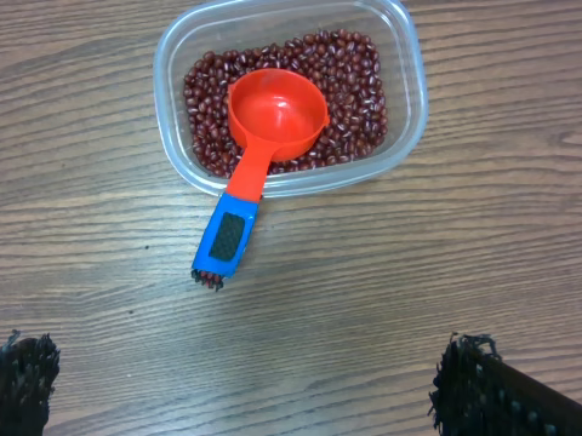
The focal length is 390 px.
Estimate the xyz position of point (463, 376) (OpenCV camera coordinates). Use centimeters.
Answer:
(3.8, 3.5, 9.0)

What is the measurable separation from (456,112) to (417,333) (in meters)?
0.177

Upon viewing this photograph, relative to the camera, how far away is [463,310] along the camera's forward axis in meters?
0.323

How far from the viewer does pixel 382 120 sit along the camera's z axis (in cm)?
27.2

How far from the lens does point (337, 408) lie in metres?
0.311

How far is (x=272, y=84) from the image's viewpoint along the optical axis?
271mm

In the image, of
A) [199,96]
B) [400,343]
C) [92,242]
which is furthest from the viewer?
[400,343]

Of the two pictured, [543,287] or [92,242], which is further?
[543,287]

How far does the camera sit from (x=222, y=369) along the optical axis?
301mm

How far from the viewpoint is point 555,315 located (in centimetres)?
33.2

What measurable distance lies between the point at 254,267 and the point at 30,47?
243 millimetres

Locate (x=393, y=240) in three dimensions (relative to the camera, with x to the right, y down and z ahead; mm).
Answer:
(79, 17, 316)

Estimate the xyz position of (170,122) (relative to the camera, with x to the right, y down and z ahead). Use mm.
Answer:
(-71, -56, 224)

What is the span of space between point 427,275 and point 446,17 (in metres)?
0.204

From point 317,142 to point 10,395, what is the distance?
9.13 inches

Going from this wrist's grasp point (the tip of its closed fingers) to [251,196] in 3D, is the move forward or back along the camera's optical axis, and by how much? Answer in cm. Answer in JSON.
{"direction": "forward", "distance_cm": 12.6}

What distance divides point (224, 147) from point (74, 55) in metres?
0.147

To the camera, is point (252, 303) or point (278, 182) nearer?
point (278, 182)

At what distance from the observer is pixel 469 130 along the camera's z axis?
12.73 inches

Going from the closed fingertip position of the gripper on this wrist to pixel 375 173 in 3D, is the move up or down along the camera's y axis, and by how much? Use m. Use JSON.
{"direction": "up", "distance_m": 0.061}

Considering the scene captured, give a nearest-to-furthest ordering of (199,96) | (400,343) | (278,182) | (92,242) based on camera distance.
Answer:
(278,182) < (199,96) < (92,242) < (400,343)

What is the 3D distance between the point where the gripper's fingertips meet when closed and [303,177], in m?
0.155

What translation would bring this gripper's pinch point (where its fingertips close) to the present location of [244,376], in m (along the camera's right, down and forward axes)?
(-0.027, 0.088, 0.208)

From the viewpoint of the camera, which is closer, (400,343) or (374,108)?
(374,108)

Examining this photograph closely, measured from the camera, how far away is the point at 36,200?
0.932 feet

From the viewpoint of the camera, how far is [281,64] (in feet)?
0.894

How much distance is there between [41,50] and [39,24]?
0.020m
